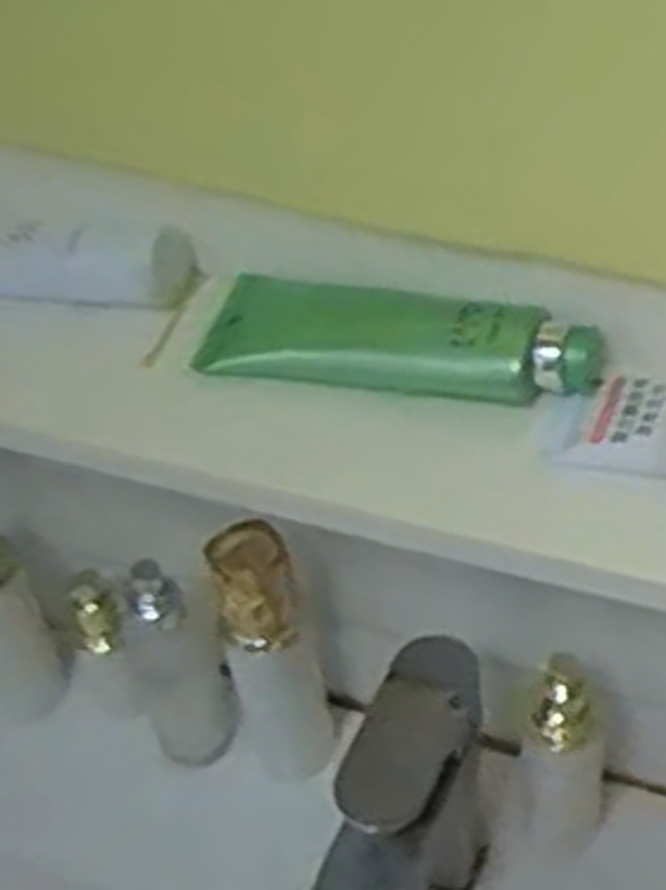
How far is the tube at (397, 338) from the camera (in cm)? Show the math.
Endpoints: (212, 321), (606, 362)
Real size ≈ 15.4 cm
Size in the image = √((606 - 212)² + (362 - 321)²) = 396 px
Focal length ≈ 1440 px
Distance = focal length × real size / size in the image = 1440 × 15.4 / 396 = 56.0 cm
